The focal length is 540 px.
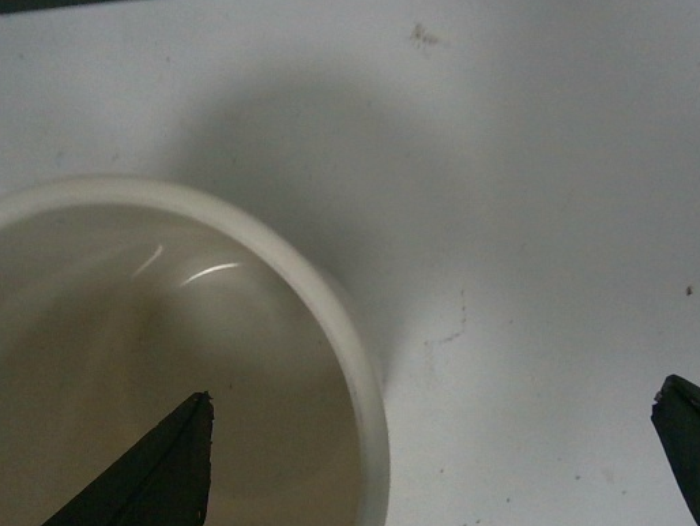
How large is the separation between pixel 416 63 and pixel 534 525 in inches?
5.83

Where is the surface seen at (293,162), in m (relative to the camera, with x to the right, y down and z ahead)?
(-0.018, -0.032, 0.173)

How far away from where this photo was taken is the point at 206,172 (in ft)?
0.577

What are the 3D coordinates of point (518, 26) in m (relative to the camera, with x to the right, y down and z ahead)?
(0.053, -0.074, 0.169)

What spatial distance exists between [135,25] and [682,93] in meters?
0.176

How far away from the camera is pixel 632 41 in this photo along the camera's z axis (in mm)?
166

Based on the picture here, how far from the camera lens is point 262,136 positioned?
0.175 m

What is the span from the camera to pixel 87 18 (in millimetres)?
182

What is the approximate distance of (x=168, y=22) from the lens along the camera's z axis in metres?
0.180

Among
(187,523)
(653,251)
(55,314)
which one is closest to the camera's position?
(187,523)

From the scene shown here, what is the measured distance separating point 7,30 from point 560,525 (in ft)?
0.787

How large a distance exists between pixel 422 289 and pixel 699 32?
0.383 feet

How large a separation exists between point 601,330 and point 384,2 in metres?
0.123

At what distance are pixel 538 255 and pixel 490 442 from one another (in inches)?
2.33

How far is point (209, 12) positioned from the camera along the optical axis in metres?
0.178

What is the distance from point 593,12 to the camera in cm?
16.7

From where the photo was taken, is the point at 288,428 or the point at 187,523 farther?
the point at 288,428

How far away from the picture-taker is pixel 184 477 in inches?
3.45

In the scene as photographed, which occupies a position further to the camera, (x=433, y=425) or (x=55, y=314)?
(x=433, y=425)

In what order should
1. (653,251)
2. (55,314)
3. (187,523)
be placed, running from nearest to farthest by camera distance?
(187,523) → (55,314) → (653,251)

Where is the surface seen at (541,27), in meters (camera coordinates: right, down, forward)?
(0.060, -0.074, 0.168)

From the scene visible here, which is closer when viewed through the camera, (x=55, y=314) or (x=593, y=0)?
(x=55, y=314)

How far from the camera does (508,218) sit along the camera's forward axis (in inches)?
6.55
